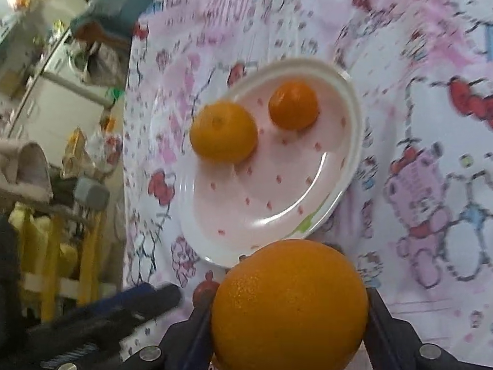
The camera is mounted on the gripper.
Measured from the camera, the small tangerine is 23 centimetres away.
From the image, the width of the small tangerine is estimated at 4 centimetres.
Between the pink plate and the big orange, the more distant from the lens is the pink plate.
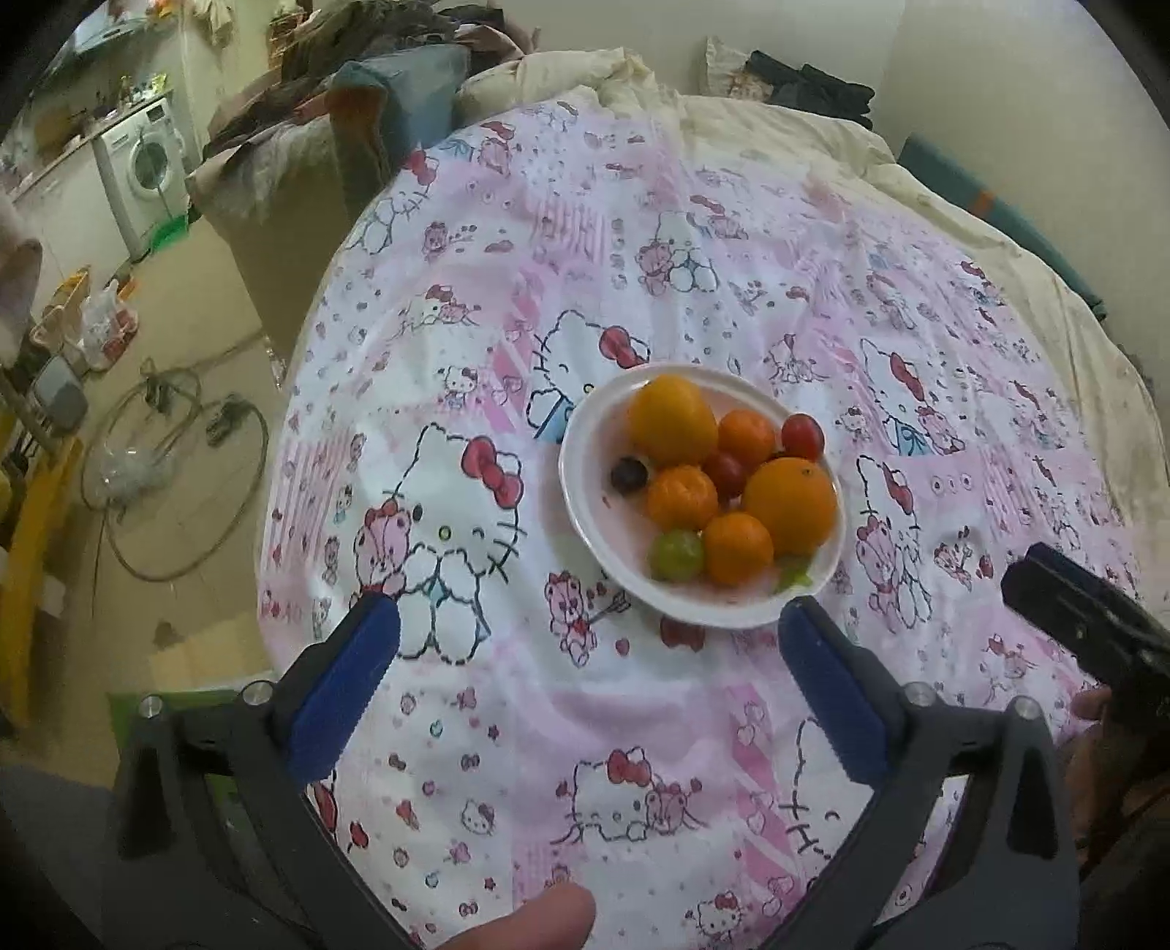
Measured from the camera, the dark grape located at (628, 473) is 28 centimetres away.
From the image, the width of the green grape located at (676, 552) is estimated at 3 centimetres.
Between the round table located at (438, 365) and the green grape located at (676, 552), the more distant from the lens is the round table.
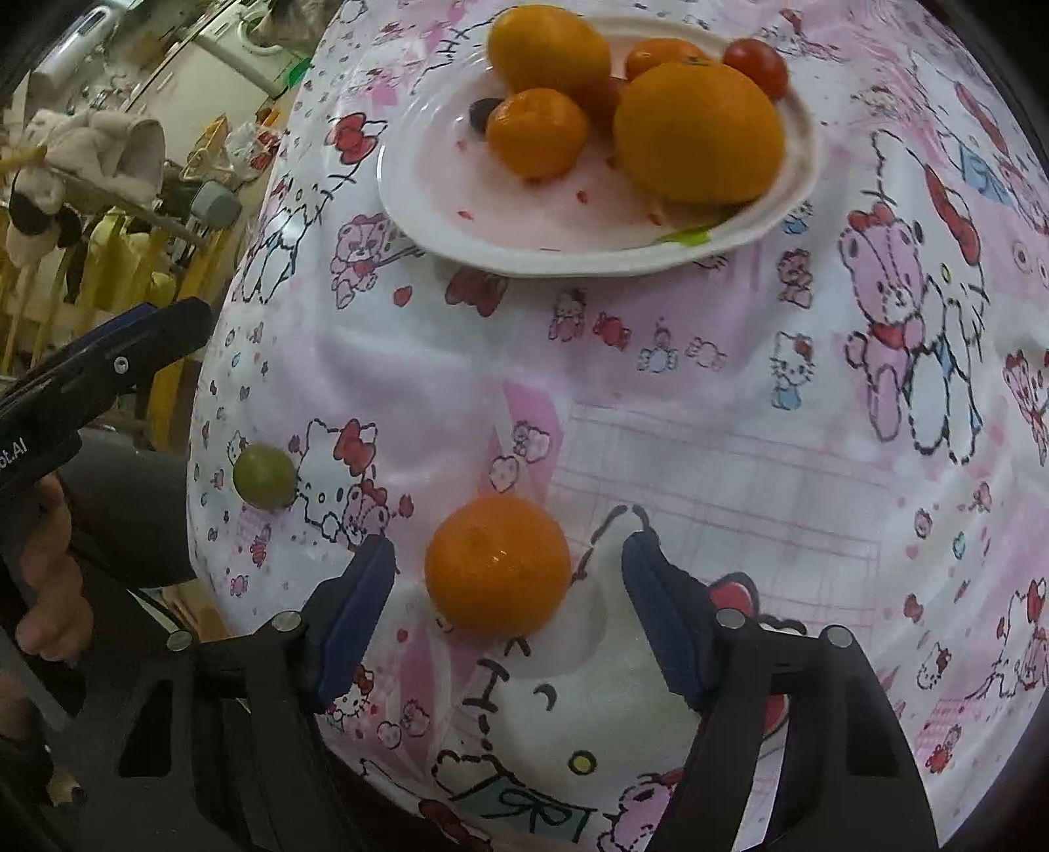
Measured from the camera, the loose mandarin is 10 centimetres away.
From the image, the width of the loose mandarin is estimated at 4 centimetres.
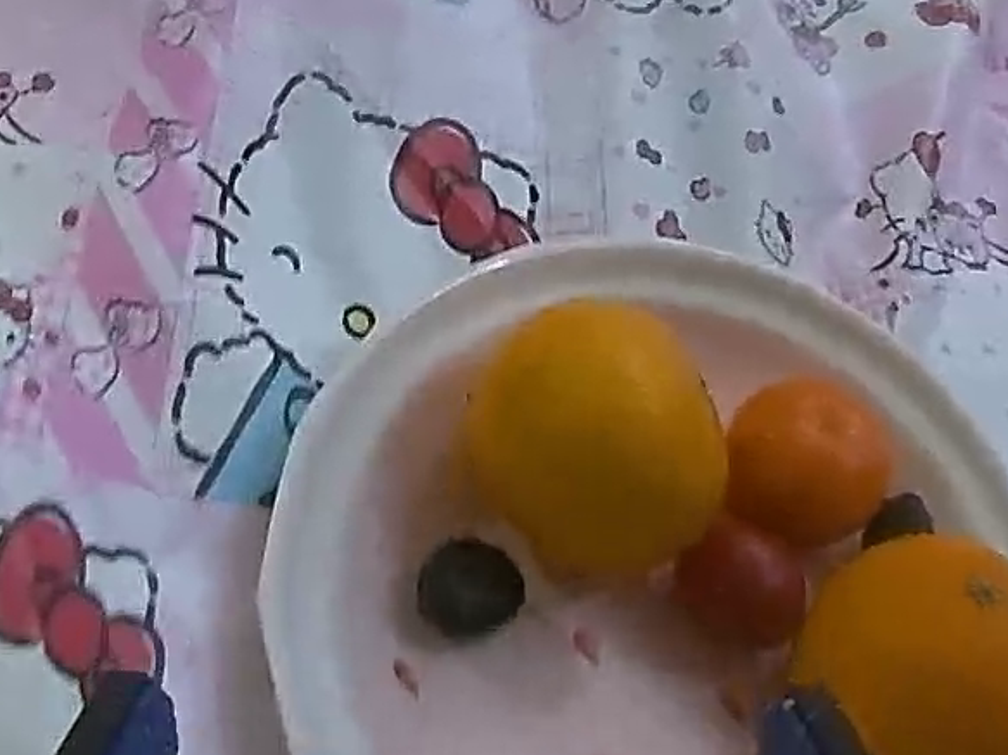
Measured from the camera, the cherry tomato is 23 centimetres away.
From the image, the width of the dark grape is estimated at 2 centimetres.
